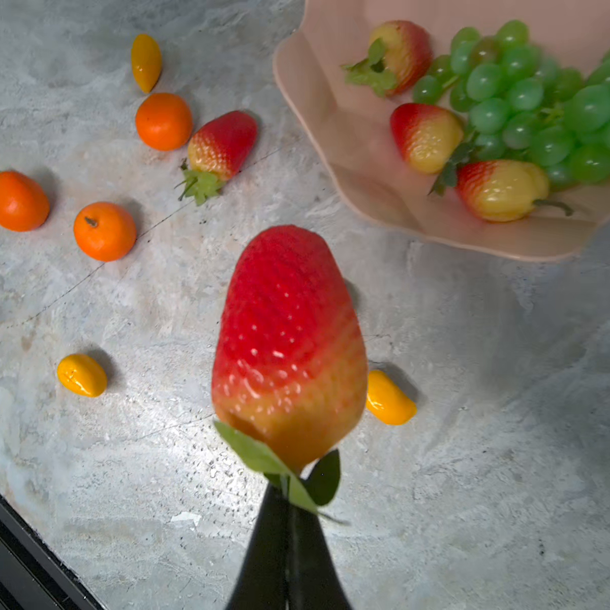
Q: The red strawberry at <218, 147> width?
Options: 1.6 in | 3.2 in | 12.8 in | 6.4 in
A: 1.6 in
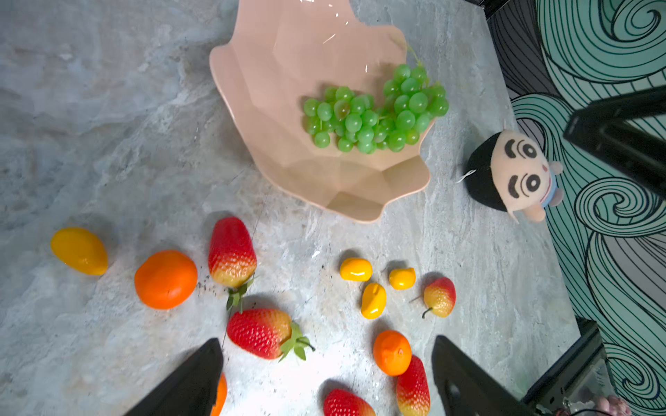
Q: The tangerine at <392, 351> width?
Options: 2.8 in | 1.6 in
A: 1.6 in
